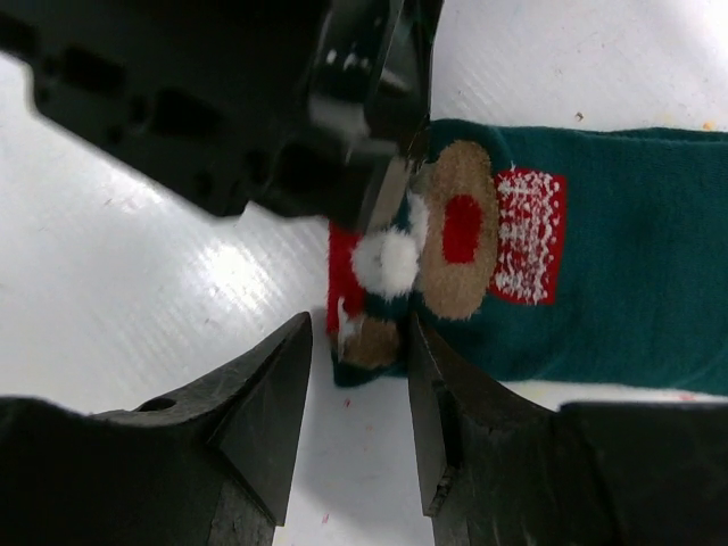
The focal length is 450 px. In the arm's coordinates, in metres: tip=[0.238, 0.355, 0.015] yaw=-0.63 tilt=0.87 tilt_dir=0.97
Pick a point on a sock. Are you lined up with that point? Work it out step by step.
Sock: at (562, 255)
Spot straight below the gripper: (357, 326)
Offset right in the picture ~ 0.065 m
Offset up in the picture ~ 0.024 m
Picture right, in the arm's axes = (cos(yaw), sin(yaw)) = (cos(-0.63), sin(-0.63)) = (0.808, -0.589)
Picture up, in the arm's axes = (-sin(yaw), cos(yaw)) = (0.589, 0.808)
Move = offset right * picture right + offset up * picture up = 0.065 * (0.808, -0.589) + 0.024 * (0.589, 0.808) = (0.067, -0.019) m
New position = tip + move = (0.238, 0.355) + (0.067, -0.019) = (0.305, 0.336) m
Distance to move = sqrt(0.067**2 + (-0.019)**2) = 0.070 m
Lined up (within 0.02 m)? 0.070 >= 0.02, so no
